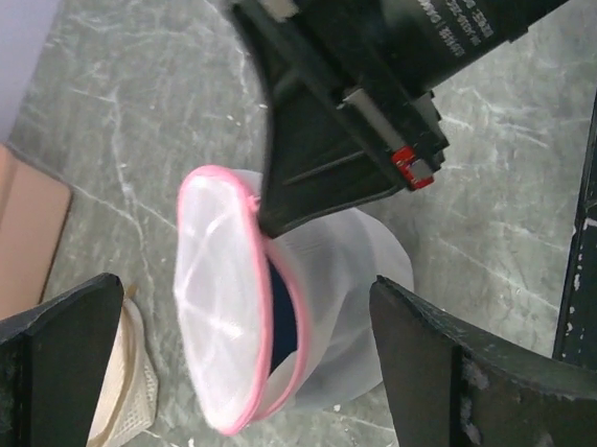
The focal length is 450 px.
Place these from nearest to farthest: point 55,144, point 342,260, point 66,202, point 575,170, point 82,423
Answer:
point 82,423 → point 342,260 → point 575,170 → point 66,202 → point 55,144

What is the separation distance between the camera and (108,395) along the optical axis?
40.7 centimetres

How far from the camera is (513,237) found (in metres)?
0.338

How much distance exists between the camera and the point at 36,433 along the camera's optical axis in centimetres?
8.9

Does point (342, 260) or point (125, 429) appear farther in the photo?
point (125, 429)

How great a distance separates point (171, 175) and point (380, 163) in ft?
1.150

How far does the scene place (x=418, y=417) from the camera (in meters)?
0.104

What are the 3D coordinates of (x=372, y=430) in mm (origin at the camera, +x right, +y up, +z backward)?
(55, -155, -339)

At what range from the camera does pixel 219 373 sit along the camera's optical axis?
242 mm

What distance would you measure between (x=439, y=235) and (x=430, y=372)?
0.274m

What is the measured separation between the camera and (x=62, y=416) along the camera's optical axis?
0.102m

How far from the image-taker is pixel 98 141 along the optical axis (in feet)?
1.805

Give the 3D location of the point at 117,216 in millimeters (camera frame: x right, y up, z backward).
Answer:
(-207, 8, -502)

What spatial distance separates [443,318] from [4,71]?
0.728 m

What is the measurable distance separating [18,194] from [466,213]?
1.454 ft

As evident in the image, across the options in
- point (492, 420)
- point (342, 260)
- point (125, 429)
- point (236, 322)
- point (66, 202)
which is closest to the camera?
point (492, 420)

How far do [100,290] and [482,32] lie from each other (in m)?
0.143

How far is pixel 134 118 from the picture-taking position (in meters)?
0.534

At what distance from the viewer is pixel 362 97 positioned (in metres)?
0.160

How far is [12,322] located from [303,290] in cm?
15.4

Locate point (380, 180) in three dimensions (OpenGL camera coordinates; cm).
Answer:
(3.4, 1.8, -19.5)

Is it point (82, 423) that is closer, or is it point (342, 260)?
point (82, 423)

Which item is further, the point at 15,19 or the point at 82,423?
the point at 15,19
